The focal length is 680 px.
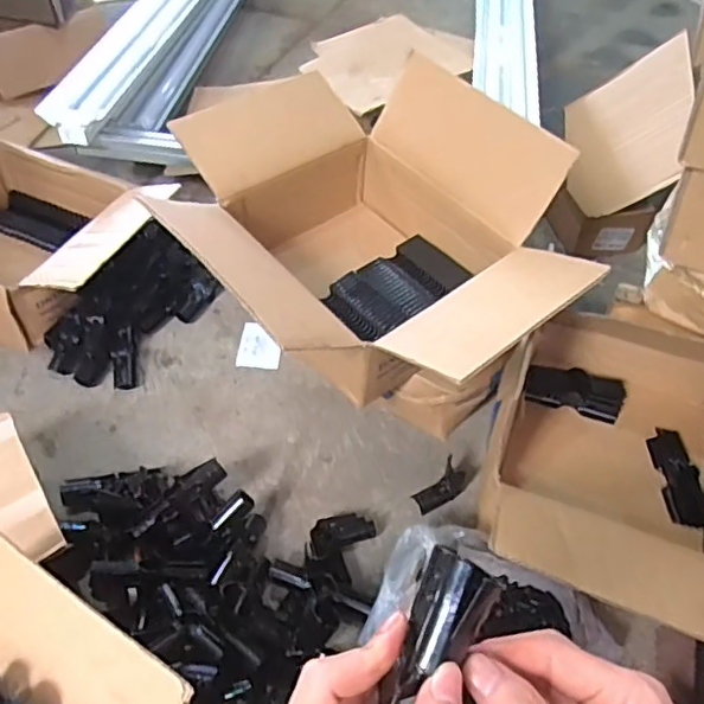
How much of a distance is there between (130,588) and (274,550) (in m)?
0.177

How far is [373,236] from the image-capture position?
1.055 m

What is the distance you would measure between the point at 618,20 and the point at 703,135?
1411 millimetres

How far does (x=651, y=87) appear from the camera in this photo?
3.861ft

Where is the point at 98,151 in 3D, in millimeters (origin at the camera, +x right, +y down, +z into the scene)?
(-467, -371, 1254)

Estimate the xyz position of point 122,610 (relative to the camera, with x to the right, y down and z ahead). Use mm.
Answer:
(-262, 296, 777)

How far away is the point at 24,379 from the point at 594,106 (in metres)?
1.112

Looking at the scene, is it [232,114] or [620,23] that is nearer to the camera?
[232,114]

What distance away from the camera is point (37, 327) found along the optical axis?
1.059 m

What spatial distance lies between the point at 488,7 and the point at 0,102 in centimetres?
112.8

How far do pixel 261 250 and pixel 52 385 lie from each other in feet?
1.417

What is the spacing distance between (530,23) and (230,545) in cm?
125.2

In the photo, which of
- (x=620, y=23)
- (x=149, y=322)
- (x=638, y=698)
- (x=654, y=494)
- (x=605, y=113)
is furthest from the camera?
(x=620, y=23)

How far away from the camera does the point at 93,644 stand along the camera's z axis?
0.586 m

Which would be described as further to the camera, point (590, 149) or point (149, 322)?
point (590, 149)

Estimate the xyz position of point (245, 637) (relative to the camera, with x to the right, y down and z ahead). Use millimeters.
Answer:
(-114, 306, 730)

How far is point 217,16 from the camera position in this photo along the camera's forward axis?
5.417 feet

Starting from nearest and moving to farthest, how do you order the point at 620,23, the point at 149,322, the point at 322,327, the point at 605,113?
the point at 322,327 < the point at 149,322 < the point at 605,113 < the point at 620,23

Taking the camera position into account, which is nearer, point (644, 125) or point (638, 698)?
point (638, 698)

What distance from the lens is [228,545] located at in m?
0.806

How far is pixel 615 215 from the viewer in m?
1.235

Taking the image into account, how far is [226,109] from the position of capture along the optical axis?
0.933m

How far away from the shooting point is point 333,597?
78.1 cm
